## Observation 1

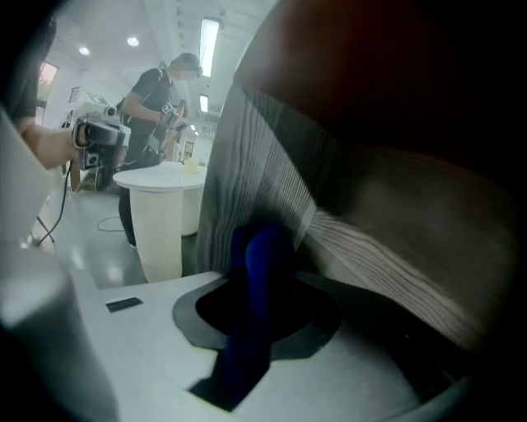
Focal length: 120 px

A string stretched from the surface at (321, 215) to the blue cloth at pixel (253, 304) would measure 11.8 cm.
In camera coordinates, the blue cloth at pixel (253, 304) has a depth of 8.6 cm.
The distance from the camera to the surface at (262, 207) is 12.4 cm.
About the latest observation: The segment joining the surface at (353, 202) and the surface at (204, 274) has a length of 14.4 cm.
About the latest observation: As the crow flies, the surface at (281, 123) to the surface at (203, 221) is 11.2 cm.
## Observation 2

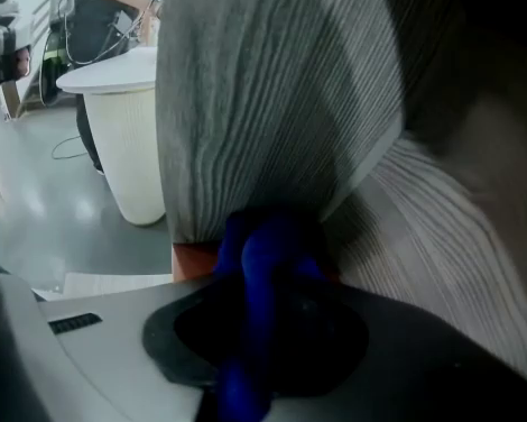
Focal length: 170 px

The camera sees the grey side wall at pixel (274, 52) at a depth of 4.1 cm.
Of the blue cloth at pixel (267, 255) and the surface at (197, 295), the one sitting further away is the blue cloth at pixel (267, 255).
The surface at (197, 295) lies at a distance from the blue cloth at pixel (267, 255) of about 4.8 cm.
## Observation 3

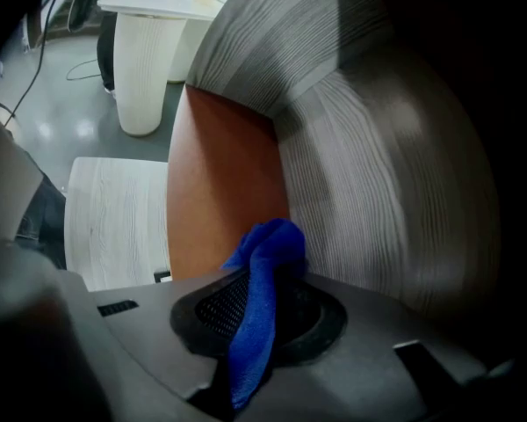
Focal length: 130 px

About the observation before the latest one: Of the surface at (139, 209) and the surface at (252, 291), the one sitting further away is the surface at (139, 209).
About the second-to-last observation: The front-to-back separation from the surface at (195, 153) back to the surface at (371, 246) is 4.5 cm.
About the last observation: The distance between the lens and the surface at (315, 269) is 13.7 cm.
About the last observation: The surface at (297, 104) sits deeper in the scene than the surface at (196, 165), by 3.3 cm.
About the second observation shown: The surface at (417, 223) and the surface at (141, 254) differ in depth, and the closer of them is the surface at (417, 223).
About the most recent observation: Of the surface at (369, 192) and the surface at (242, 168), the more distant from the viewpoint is the surface at (242, 168).
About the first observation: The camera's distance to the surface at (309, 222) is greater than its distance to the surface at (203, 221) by 4.8 cm.
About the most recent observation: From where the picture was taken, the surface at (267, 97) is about 13.7 cm away.
